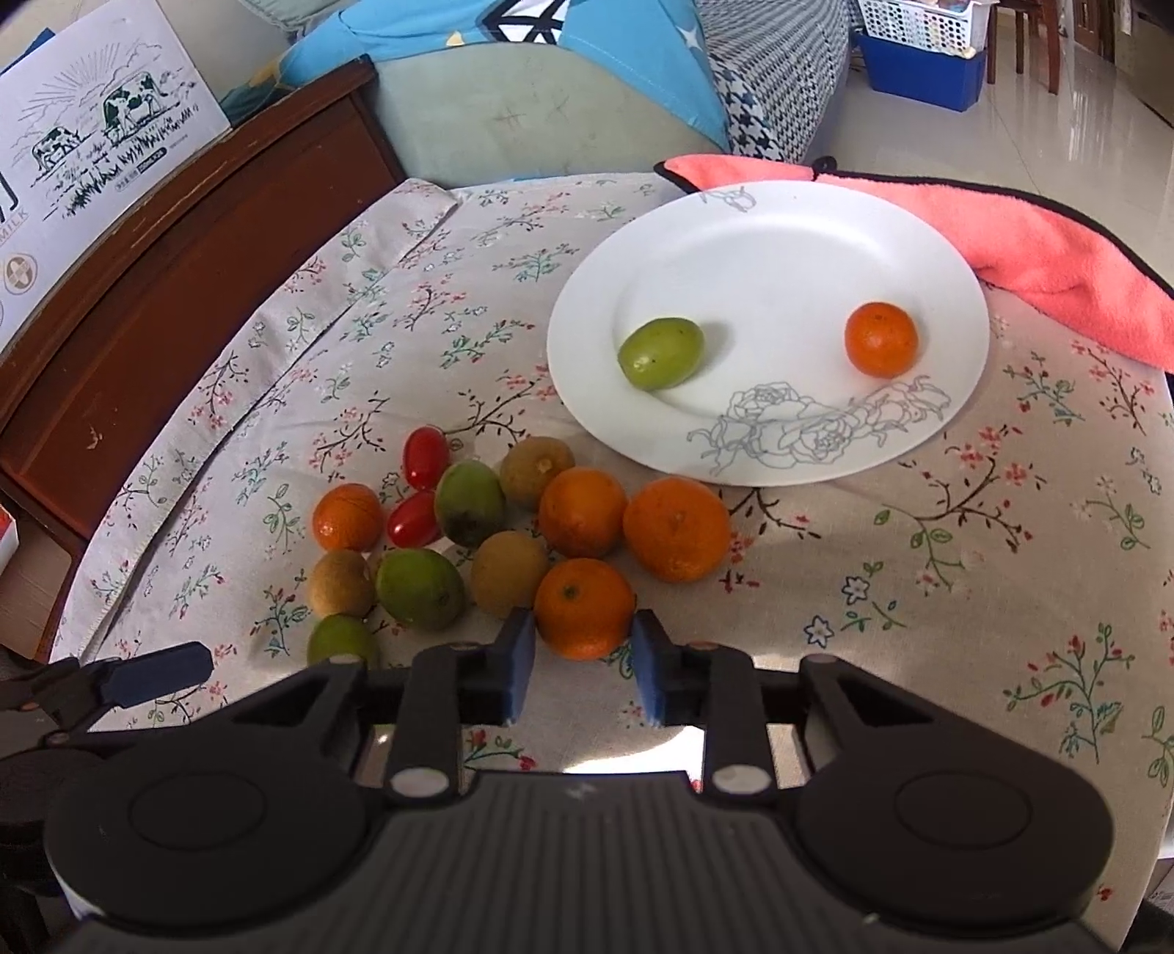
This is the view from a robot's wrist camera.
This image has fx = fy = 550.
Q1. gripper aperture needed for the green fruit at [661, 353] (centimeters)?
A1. 3.6 centimeters.

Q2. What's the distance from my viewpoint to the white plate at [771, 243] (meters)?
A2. 0.250 meters.

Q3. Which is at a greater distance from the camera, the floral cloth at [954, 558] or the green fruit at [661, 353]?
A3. The green fruit.

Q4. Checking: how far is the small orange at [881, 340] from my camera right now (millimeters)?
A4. 172 millimeters.

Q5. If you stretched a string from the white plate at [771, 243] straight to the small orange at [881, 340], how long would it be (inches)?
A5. 4.2 inches.

